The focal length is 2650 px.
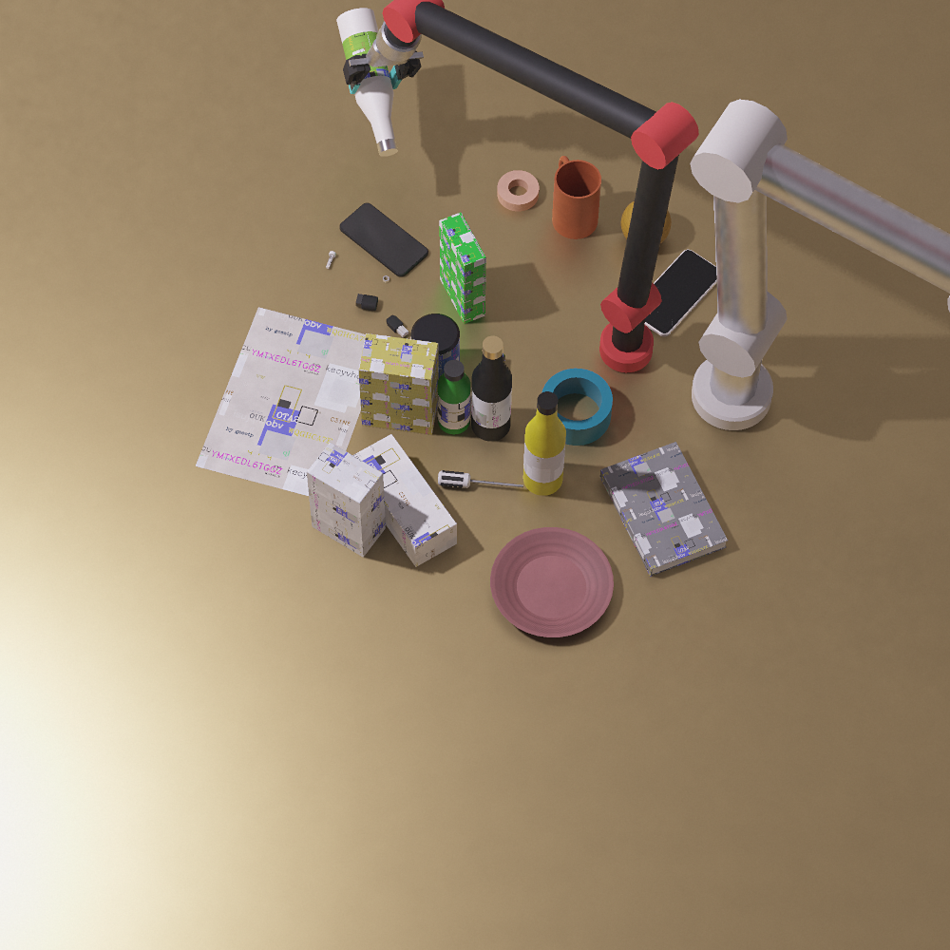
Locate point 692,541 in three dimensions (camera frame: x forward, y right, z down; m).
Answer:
(3.925, 0.321, 0.099)

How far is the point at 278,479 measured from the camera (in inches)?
157.45

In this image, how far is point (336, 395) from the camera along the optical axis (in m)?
4.07

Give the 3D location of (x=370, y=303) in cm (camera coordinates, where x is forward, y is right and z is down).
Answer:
(413.3, -16.4, -26.7)

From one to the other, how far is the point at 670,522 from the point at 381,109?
2.588 ft

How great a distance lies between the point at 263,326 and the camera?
4130mm

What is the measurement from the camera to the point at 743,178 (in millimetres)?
3510

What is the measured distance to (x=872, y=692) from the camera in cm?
383.6

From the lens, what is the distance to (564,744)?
3793 millimetres

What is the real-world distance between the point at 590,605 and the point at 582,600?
17 mm

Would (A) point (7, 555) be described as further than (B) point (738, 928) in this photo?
Yes

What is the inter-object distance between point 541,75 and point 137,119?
2.933ft

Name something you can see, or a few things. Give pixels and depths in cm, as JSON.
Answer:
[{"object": "book", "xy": [663, 508], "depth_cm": 395.2}]

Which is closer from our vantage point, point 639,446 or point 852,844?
point 852,844

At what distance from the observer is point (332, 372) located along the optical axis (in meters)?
4.09

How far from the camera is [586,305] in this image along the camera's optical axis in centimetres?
415.3

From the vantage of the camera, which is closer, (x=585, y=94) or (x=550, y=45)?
(x=585, y=94)

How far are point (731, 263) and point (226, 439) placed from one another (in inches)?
33.03
